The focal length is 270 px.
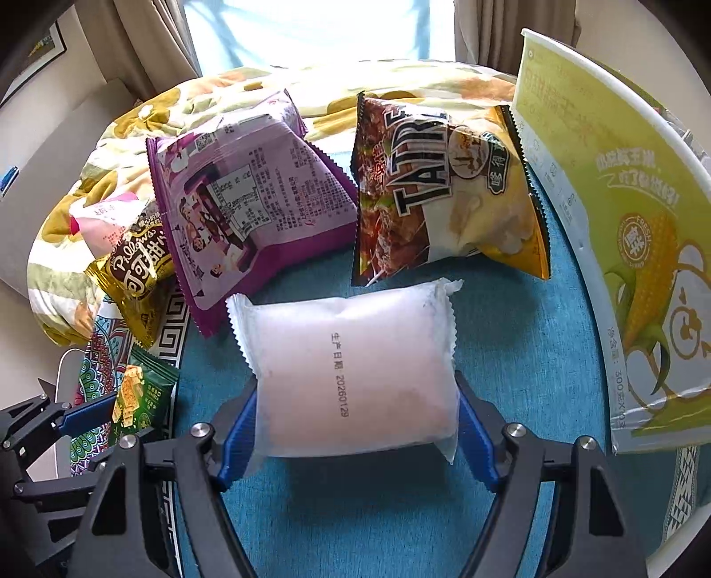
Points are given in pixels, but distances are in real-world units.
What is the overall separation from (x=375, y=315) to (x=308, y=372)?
29mm

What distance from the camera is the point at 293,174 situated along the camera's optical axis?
0.407 ft

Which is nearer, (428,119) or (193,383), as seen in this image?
(428,119)

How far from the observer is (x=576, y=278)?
0.457 feet

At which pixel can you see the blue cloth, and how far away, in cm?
[510, 378], 12.0 cm

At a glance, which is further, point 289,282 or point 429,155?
point 289,282

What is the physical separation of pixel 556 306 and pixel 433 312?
10.4cm

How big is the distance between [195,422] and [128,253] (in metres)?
0.115

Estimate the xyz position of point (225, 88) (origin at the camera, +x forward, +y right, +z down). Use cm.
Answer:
(66.8, -47.6, -77.5)

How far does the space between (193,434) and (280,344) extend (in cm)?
4.3

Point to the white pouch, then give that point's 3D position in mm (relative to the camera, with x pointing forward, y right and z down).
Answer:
[350, 369], at (86, -2, 22)

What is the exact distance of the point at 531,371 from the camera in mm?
120

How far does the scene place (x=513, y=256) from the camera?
0.420 ft

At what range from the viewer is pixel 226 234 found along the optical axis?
12.3 centimetres

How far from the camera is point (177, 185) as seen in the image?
0.107m

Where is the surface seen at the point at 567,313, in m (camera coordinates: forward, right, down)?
(0.130, 0.129, 0.007)

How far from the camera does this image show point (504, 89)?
0.523 meters

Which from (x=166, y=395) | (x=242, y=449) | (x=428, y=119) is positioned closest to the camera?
(x=242, y=449)

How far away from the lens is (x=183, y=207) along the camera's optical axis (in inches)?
4.36
